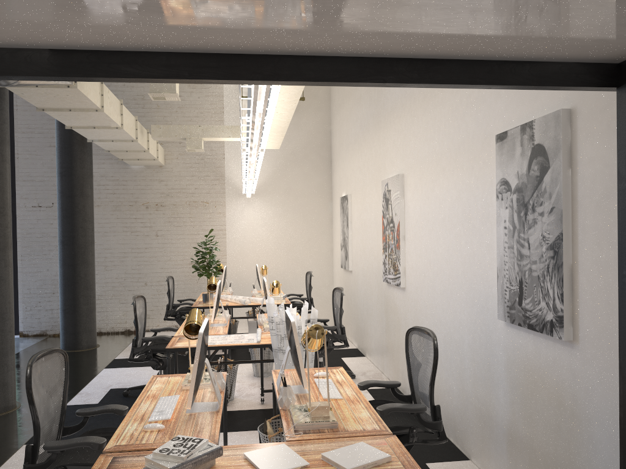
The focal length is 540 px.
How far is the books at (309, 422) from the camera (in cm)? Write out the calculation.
Edge pixels: (292, 418), (334, 414)
Real size ~ 22.5 cm
Size in the image = sqrt((334 - 292)**2 + (418 - 414)**2) = 42 px
Distance from the camera = focal length * real size / size in the image = 540 * 22.5 / 42 = 289.3 cm
